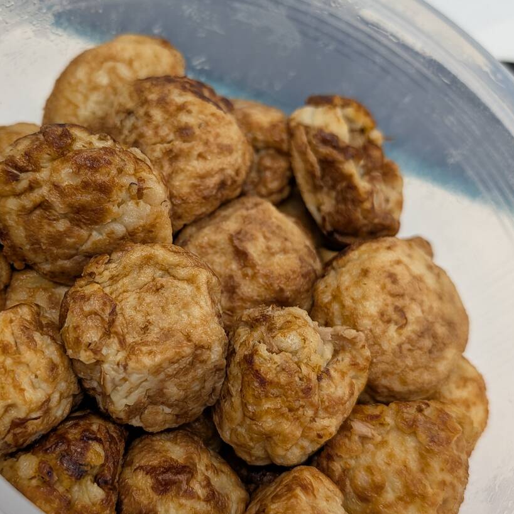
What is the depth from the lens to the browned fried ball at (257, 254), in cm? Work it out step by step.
Opposite edges: (240, 197), (306, 310)
Real span across the line of sight ≈ 3.1 cm
Apparent span = √((306 - 240)² + (310 - 197)²) = 131 px
Focal length ≈ 700 px
Distance = focal length · real span / apparent span = 700 · 3.1 / 131 = 16.6 cm
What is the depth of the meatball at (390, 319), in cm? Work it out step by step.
Opposite edges: (340, 253), (439, 389)
Real span across the line of sight ≈ 3.5 cm
Apparent span = √((439 - 340)² + (389 - 253)²) = 168 px
Distance = focal length · real span / apparent span = 700 · 3.5 / 168 = 14.6 cm
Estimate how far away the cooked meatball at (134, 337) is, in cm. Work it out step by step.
Opposite edges: (145, 243), (145, 431)
Real span across the line of sight ≈ 3.8 cm
Apparent span = 431 - 243 = 188 px
Distance = focal length · real span / apparent span = 700 · 3.8 / 188 = 14.1 cm
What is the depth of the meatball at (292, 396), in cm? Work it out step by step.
Opposite edges: (289, 307), (289, 467)
Real span across the line of sight ≈ 3.6 cm
Apparent span = 467 - 307 = 160 px
Distance = focal length · real span / apparent span = 700 · 3.6 / 160 = 15.8 cm
